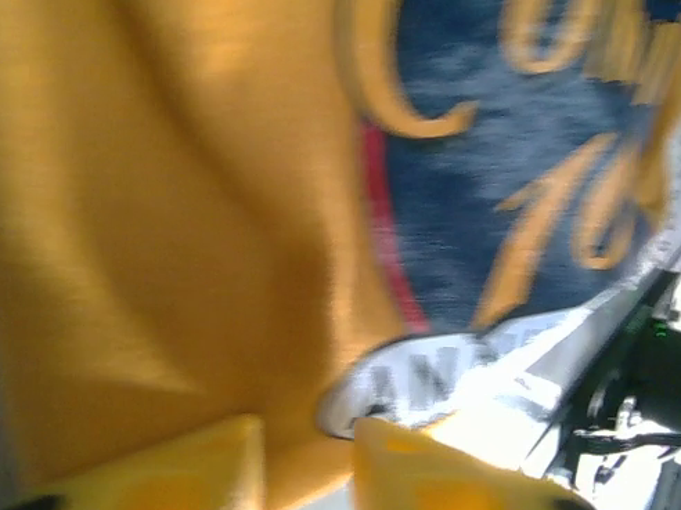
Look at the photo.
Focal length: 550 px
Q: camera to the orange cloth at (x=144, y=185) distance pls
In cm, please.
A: 7.0 centimeters
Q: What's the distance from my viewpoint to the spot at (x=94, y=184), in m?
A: 0.065 meters
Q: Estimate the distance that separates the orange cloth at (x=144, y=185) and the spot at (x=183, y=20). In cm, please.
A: 2.1 centimeters
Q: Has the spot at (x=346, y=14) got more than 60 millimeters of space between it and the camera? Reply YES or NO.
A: YES
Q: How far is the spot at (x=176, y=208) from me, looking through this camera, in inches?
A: 2.9 inches
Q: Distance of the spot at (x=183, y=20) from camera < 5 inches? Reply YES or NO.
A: YES
